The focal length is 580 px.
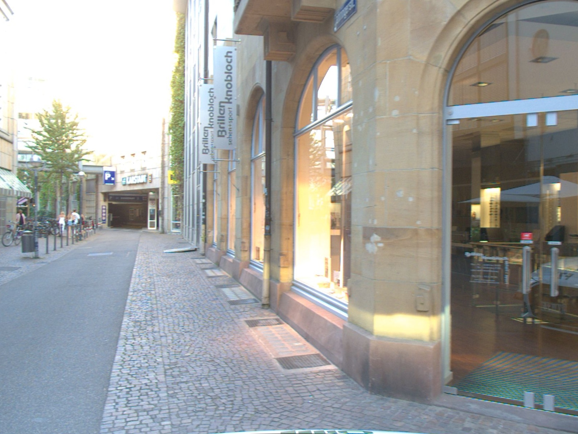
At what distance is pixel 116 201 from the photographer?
55772 millimetres

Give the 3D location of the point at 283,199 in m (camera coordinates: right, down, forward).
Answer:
(-0.09, -0.25, 8.65)

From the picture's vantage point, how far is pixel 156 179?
44.1m

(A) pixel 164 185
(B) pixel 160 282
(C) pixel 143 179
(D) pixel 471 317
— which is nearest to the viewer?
(D) pixel 471 317

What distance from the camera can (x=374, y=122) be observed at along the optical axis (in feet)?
16.4

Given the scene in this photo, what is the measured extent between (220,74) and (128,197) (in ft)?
149

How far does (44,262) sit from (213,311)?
1298 centimetres

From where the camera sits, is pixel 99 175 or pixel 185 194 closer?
pixel 185 194

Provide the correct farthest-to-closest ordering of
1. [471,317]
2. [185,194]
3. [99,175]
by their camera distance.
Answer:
[99,175] > [185,194] > [471,317]

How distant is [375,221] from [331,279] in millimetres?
3129

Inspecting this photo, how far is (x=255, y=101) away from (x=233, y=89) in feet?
4.55

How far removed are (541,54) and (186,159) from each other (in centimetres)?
2750

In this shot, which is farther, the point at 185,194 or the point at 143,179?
the point at 143,179

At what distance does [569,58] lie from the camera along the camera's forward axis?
6.38 meters

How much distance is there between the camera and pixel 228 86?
502 inches

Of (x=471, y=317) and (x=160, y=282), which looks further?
(x=160, y=282)

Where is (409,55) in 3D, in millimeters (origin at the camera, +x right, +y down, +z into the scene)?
(985, -1254, 4739)

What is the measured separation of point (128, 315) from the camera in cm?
877

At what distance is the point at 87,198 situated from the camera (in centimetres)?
5949

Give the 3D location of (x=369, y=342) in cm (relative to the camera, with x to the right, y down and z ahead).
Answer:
(69, 102, 499)

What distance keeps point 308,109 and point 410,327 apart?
458 centimetres

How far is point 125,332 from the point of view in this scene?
296 inches

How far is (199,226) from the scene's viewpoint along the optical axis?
23.5 m
